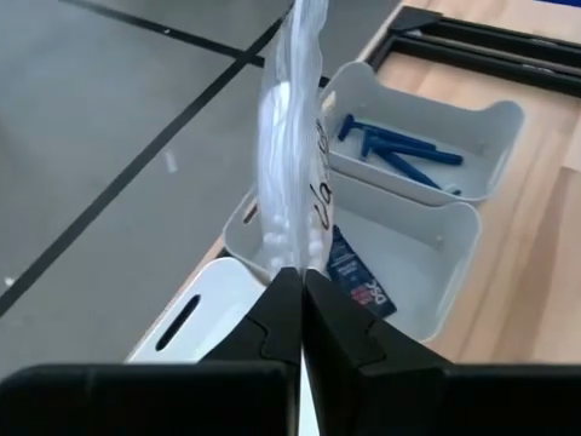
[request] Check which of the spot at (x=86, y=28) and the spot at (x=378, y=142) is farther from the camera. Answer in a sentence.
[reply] The spot at (x=86, y=28) is farther.
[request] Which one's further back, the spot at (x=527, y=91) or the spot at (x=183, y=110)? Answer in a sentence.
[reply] The spot at (x=183, y=110), it's more distant.
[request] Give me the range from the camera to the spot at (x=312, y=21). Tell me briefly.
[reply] Around 5.0 inches.
